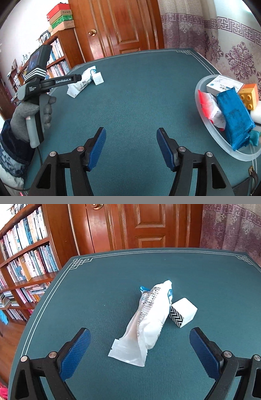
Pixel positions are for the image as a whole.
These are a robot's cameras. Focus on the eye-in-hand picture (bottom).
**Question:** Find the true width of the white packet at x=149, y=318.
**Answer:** roughly 4.3 cm

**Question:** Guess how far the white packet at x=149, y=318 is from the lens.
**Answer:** roughly 14.7 cm

